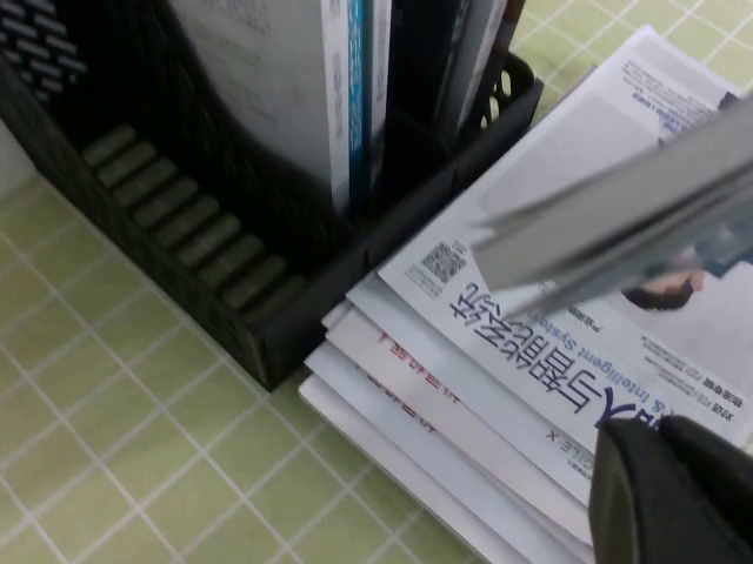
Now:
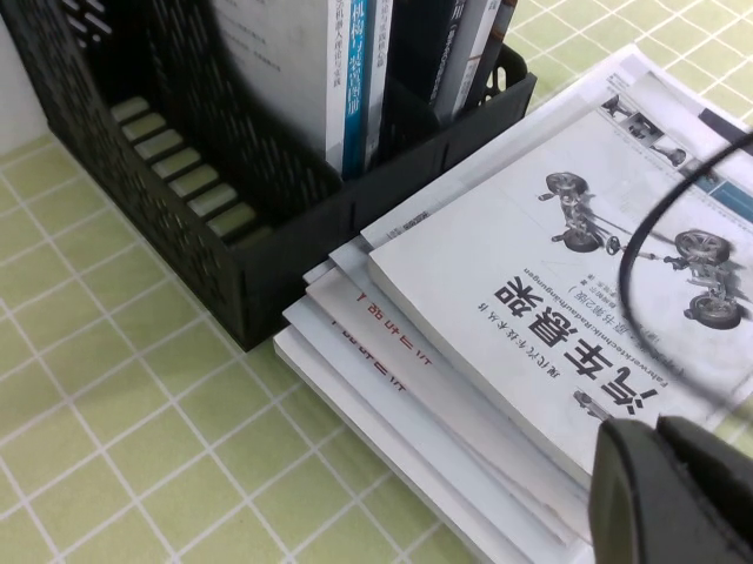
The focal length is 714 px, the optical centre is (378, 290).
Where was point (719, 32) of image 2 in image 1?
out of view
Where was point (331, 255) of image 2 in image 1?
[347, 295]
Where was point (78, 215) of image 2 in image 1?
[81, 262]
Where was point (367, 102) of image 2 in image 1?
[369, 134]
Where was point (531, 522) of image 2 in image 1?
[567, 557]
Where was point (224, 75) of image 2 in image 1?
[218, 117]
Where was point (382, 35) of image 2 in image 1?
[381, 73]
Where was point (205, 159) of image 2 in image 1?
[203, 188]
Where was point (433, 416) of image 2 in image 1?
[463, 456]
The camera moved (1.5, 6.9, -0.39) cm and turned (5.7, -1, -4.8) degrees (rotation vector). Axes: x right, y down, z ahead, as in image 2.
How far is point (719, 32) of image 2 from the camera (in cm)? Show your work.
In image 1: out of view, so can't triangulate
Depth ≈ 69.0 cm
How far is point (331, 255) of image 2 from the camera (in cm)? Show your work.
In image 1: (347, 295)
Lens distortion: small
Without the rotation = (347, 295) rotated by (-5.7, 1, 4.8) degrees = (356, 364)
Parallax in y = 364 - 255 = 109 px
Pixels from centre = 364 - 290 = 74 px
Depth = (focal length * move down - pixels from centre * move ahead) / parallax = (714 * 6.9 - 74 * (-0.39)) / 109 = (4926.6 - (-28.86)) / 109 = 4955.46 / 109 = 45.5 cm
